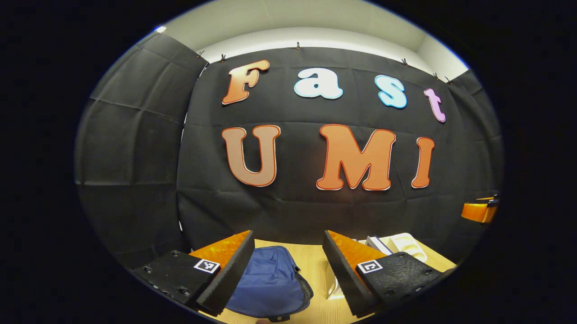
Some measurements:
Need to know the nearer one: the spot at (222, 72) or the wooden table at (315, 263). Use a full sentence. Weighing the spot at (222, 72) against the wooden table at (315, 263) for camera distance, the nearer is the wooden table at (315, 263).
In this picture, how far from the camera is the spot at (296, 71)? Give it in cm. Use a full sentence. The spot at (296, 71) is at a depth of 63.0 cm.
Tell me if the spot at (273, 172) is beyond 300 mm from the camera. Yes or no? Yes.
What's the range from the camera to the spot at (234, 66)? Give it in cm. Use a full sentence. The z-distance from the camera to the spot at (234, 66) is 69.0 cm.
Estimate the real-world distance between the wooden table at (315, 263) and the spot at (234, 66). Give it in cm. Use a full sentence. The straight-line distance between the wooden table at (315, 263) and the spot at (234, 66) is 134.6 cm.
